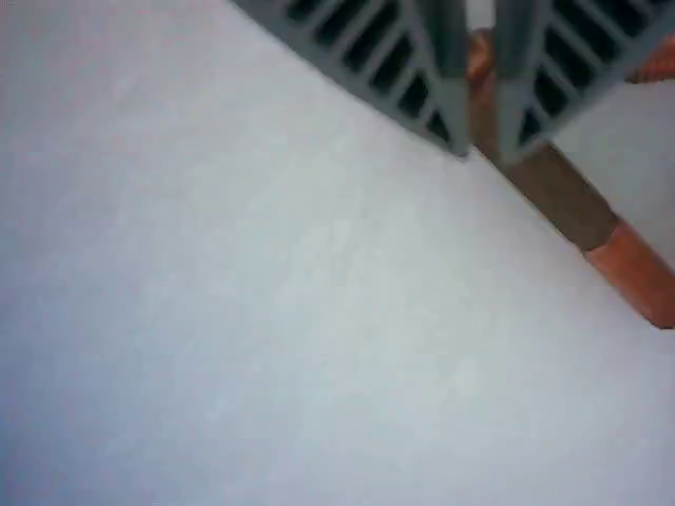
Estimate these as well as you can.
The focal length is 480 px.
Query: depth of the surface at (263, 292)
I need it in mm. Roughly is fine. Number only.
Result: 182
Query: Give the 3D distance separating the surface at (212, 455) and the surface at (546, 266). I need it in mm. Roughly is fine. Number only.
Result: 132
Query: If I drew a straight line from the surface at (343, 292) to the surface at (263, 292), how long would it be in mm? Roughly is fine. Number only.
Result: 31
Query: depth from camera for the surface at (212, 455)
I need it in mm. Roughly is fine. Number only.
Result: 163
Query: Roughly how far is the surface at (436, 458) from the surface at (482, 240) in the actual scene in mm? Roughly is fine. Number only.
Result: 76
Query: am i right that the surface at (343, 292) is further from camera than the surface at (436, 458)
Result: Yep
